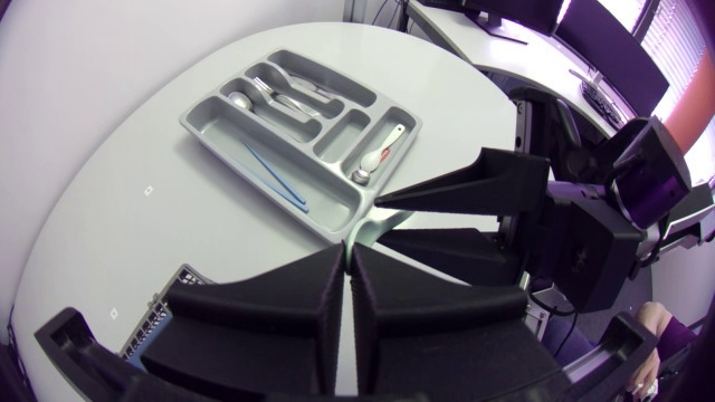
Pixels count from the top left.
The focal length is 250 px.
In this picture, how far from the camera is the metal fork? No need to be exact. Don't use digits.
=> Four hundred seventy-one millimetres
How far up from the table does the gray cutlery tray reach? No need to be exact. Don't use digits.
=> Fifty-five millimetres
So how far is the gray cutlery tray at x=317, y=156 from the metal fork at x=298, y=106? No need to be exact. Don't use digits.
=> One hundred fifty-eight millimetres
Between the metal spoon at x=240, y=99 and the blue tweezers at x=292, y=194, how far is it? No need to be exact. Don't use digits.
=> Two hundred twenty-seven millimetres
